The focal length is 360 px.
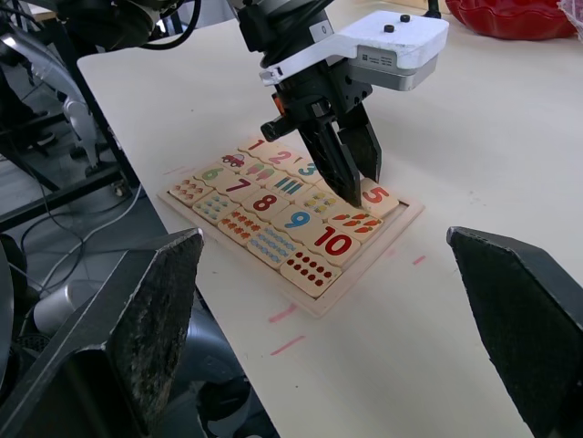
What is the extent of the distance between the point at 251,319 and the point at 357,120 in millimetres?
169

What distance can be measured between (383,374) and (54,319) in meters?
0.371

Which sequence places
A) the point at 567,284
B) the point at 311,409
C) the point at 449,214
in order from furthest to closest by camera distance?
1. the point at 449,214
2. the point at 311,409
3. the point at 567,284

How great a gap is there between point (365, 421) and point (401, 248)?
0.385 feet

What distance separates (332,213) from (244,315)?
105 mm

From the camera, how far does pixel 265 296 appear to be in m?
0.236

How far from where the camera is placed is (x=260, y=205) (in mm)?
298

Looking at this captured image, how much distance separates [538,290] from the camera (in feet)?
0.215

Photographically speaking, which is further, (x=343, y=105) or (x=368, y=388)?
(x=343, y=105)

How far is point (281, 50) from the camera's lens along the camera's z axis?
0.218m

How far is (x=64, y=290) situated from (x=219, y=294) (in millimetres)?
267

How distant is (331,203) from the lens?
289mm

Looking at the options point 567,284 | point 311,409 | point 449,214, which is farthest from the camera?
point 449,214

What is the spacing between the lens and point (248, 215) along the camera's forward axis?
29.1 cm

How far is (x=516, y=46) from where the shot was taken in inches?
19.02

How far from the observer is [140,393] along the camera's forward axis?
0.064 meters

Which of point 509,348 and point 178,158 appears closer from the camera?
point 509,348

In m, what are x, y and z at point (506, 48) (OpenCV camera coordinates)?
(0.298, -0.230, 0.482)

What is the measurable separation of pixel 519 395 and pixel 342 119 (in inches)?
9.52

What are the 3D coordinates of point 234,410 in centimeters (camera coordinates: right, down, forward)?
(-9.8, 33.3, 60.4)

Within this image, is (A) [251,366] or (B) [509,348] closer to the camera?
(B) [509,348]

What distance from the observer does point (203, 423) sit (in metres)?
0.595

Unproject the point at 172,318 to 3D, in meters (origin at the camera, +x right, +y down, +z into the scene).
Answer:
(-0.027, 0.023, 0.079)
